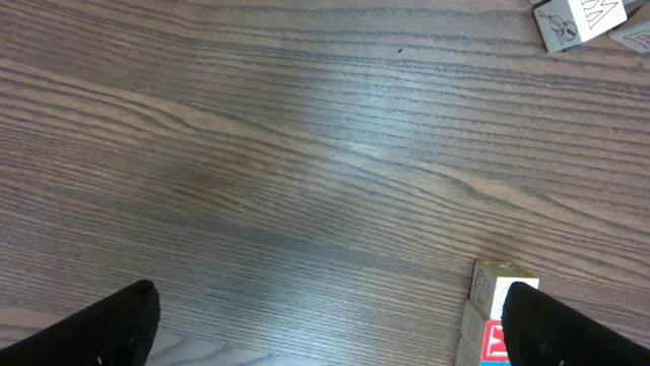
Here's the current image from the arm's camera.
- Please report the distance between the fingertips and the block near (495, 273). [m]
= 0.168
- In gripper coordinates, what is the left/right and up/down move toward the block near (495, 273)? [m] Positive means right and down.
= 0.113, 0.077
